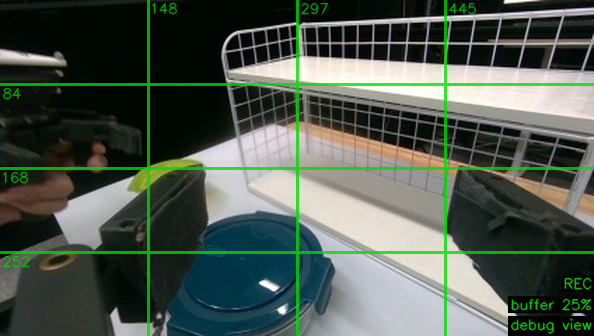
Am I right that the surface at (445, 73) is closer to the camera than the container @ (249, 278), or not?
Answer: no
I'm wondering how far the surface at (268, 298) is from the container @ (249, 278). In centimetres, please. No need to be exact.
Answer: 3cm
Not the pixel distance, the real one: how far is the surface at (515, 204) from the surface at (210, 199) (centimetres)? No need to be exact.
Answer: 48cm
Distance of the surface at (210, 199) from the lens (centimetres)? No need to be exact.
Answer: 51cm
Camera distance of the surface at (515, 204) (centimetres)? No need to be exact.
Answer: 6cm
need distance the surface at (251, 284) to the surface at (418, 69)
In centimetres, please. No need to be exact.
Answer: 30cm
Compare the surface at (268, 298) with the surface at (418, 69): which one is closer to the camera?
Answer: the surface at (268, 298)
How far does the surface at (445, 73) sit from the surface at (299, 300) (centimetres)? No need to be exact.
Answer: 28cm
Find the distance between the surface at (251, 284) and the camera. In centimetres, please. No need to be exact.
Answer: 25cm
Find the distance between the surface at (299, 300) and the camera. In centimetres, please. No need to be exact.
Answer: 24cm
